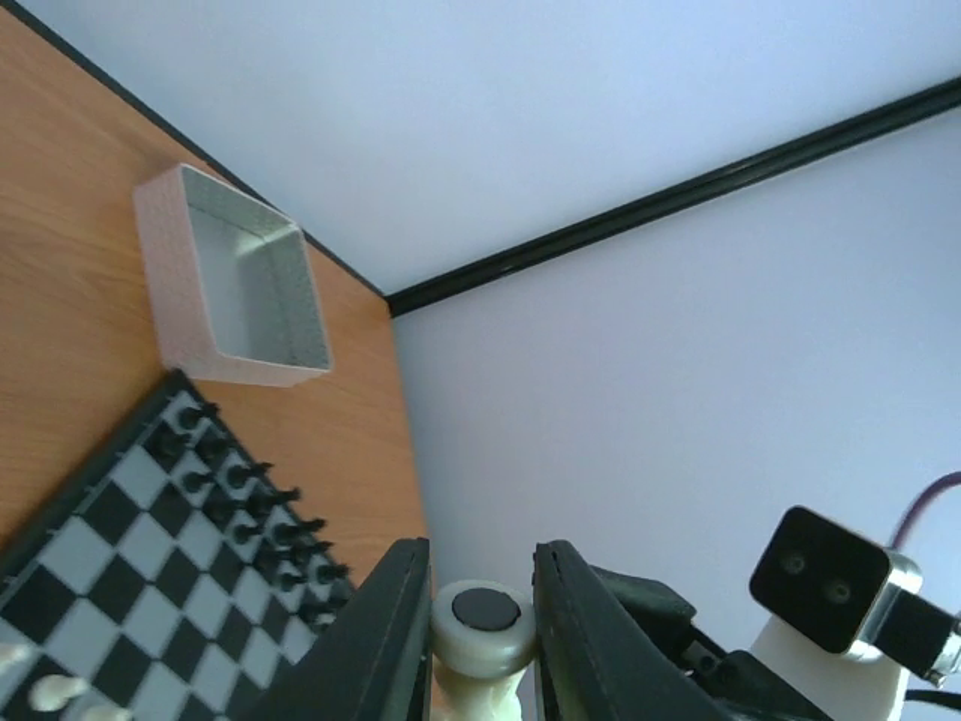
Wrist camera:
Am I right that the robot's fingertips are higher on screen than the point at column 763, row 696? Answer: Yes.
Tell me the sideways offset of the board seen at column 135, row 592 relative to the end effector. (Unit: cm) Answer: Just about 21.0 cm to the left.
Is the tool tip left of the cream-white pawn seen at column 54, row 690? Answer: no
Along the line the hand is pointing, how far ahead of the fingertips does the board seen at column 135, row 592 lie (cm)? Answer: It's 18.8 cm.
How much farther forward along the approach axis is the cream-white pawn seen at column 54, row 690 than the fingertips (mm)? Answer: Approximately 121 mm.
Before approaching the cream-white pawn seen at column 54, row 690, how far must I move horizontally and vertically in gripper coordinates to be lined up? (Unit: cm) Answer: Go 21.3 cm to the left and 19.8 cm down.
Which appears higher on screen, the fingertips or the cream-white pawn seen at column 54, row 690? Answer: In the image, the fingertips appear higher than the cream-white pawn seen at column 54, row 690.
